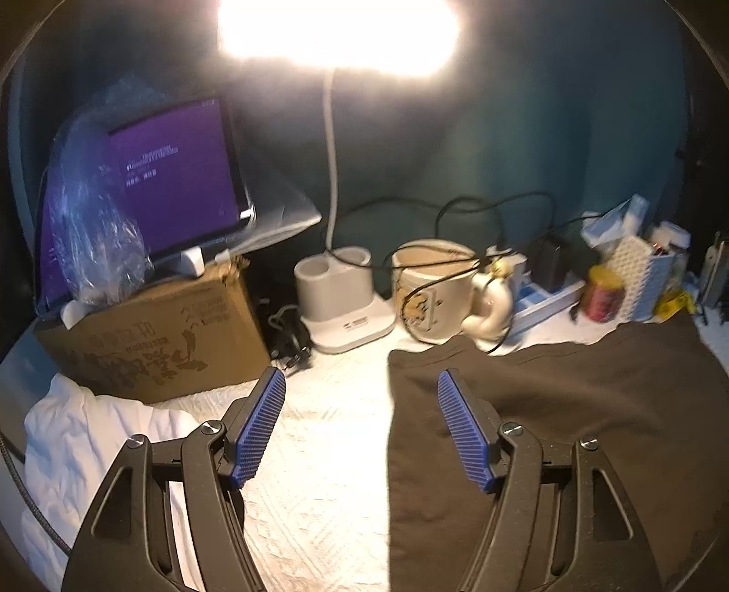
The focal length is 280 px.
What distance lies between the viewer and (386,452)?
0.199 meters

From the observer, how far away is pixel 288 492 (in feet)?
0.563

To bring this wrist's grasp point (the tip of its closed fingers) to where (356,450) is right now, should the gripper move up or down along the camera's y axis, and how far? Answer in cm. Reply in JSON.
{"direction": "down", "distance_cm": 8.5}

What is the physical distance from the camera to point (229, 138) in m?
0.206

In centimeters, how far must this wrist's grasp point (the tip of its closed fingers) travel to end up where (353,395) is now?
12.9

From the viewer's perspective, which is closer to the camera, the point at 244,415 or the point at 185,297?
the point at 244,415

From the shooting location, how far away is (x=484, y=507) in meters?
0.142

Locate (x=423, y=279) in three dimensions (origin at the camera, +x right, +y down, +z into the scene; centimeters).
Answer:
(5.9, -2.1, 26.7)

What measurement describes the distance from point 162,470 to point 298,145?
270 mm

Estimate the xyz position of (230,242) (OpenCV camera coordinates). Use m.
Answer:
(-0.104, -0.046, 0.200)

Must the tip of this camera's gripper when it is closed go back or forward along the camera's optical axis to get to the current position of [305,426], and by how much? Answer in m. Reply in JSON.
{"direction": "forward", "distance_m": 0.092}

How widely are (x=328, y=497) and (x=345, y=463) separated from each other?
0.105 ft

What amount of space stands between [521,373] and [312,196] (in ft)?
0.837

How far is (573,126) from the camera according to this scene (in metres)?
0.204

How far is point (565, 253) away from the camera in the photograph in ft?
0.930

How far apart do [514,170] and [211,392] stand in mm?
398

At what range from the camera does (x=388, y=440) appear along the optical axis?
8.03 inches

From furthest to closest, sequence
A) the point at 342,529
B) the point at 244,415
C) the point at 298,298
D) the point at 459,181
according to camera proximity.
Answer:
the point at 298,298
the point at 459,181
the point at 342,529
the point at 244,415

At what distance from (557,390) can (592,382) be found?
0.086m

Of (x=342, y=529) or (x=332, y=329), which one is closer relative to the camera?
(x=342, y=529)

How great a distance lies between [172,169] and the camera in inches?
7.32

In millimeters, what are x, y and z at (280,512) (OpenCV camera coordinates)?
(-60, 156, 157)

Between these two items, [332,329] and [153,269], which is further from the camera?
[332,329]

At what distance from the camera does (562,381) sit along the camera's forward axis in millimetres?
192

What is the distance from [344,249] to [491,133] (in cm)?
21.7

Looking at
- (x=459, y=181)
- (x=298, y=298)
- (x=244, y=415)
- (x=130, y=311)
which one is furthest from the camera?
(x=298, y=298)

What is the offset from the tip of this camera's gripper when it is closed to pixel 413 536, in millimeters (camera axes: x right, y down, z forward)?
(34, 123, 6)
